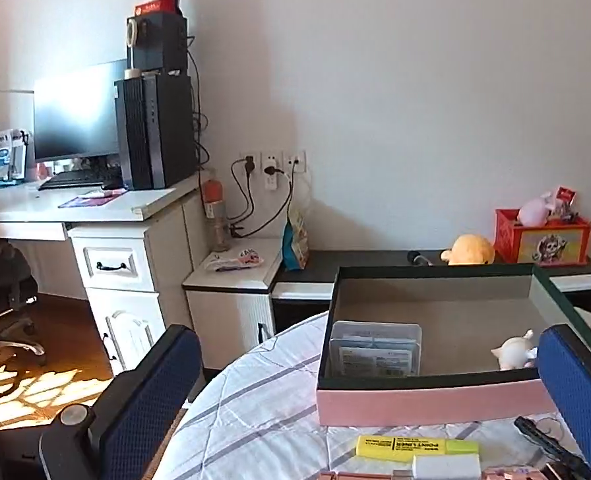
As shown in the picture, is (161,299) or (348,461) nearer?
(348,461)

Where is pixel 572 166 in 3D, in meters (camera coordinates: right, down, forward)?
(1.069, -0.278, 1.299)

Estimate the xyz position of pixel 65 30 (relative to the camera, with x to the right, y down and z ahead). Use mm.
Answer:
(-1112, -916, 1476)

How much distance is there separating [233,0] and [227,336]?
1.21 metres

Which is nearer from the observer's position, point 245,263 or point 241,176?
point 245,263

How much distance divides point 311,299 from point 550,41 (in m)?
1.28

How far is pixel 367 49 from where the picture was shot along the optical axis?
4.306 feet

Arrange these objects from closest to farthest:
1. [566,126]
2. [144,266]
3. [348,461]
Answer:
[348,461]
[144,266]
[566,126]

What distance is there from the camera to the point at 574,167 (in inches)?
51.08

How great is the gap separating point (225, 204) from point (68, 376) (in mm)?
1009

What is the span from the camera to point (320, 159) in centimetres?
146.6

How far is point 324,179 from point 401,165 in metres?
0.28

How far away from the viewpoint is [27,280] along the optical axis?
147.6 centimetres

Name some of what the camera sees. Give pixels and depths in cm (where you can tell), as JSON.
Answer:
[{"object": "yellow highlighter", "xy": [414, 446], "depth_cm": 29.4}, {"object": "small doll", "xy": [514, 349], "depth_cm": 35.2}, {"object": "clear plastic floss box", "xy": [373, 349]}, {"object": "pink-fronted tray", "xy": [429, 403], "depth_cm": 32.1}, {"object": "white charger", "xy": [444, 475], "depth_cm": 24.2}]

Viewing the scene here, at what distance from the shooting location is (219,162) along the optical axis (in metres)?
1.53

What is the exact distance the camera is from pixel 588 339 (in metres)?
0.32

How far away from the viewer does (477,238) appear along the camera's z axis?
121.1 centimetres

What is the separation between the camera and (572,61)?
1.17 meters
